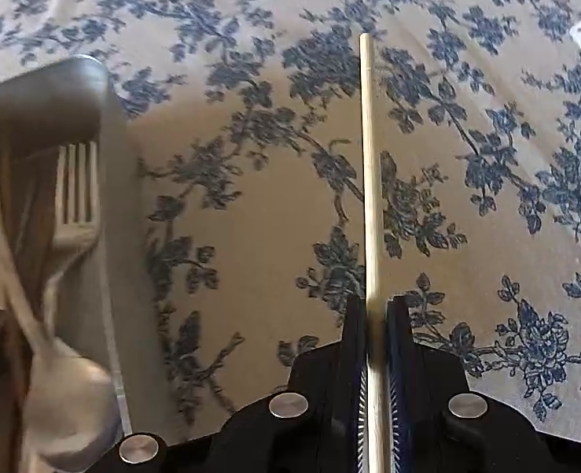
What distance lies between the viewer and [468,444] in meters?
0.07

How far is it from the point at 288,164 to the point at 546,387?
0.15 m

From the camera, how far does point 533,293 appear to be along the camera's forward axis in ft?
0.61

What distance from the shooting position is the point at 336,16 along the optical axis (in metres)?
0.30

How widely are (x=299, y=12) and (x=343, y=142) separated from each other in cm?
12.5

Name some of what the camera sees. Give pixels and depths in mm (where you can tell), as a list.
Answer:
- metal tray (108, 160): 179 mm
- pale wooden chopstick (369, 175)

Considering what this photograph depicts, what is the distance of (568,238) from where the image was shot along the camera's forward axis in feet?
0.64

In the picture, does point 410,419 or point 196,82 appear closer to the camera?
point 410,419

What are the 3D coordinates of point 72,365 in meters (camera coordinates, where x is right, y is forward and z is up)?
(-0.088, 0.175, -0.052)

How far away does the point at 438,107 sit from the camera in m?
0.25

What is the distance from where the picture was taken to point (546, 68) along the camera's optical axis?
10.18 inches

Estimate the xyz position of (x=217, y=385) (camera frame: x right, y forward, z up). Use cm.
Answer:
(-3.0, 18.1, -5.7)

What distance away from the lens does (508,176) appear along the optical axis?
21.7 centimetres

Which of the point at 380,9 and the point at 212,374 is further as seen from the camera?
the point at 380,9

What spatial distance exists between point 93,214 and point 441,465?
0.20 m

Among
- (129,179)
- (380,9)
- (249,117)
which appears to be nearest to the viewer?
(129,179)

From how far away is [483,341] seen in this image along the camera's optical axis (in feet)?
0.58

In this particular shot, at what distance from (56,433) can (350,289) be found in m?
0.13
